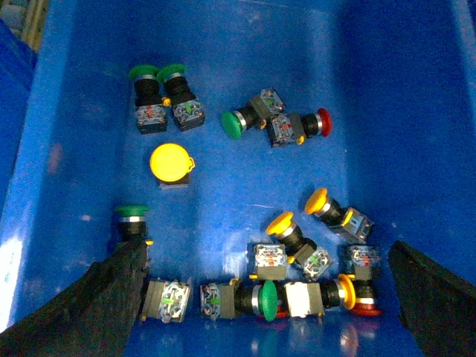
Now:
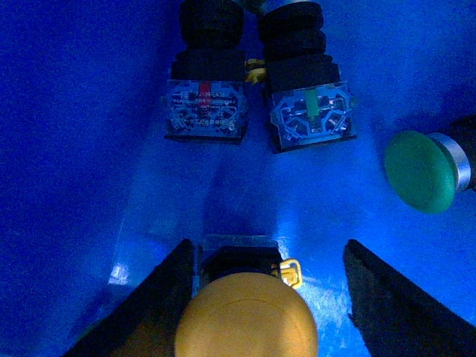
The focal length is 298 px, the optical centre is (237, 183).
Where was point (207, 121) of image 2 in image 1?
[152, 118]
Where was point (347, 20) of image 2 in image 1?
[199, 81]
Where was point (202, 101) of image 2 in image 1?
[149, 112]
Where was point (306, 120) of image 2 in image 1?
[187, 113]
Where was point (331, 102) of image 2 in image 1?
[194, 106]
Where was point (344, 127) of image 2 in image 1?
[201, 113]
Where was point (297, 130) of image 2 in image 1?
[184, 117]
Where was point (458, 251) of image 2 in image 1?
[263, 157]
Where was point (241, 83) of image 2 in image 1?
[162, 105]
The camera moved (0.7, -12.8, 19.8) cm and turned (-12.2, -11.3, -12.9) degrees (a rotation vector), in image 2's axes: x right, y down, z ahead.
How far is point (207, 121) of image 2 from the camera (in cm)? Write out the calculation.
Match in image 1: (152, 118)
Lens distortion: small
Without the rotation = (152, 118) rotated by (12.2, 11.3, 12.9) degrees = (233, 39)
Shift in y = 39 - 121 = -82 px
Pixels from centre = 39 - 183 = -144 px
Depth = (focal length * move down - pixels from centre * move ahead) / shift = (298 * (-12.8) - (-144) * 19.8) / (-82) = (-3814.4 - (-2851.2)) / (-82) = -963.2 / (-82) = 11.7 cm
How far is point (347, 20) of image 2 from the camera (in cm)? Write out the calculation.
Match in image 1: (199, 81)
Lens distortion: small
Without the rotation = (199, 81) rotated by (12.2, 11.3, 12.9) degrees = (291, 3)
Shift in x = 291 - 347 = -56 px
Pixels from centre = 291 - 237 = 54 px
Depth = (focal length * move right - pixels from centre * move ahead) / shift = (298 * 0.7 - 54 * 19.8) / (-56) = (208.6 - 1069.2) / (-56) = -860.6 / (-56) = 15.4 cm
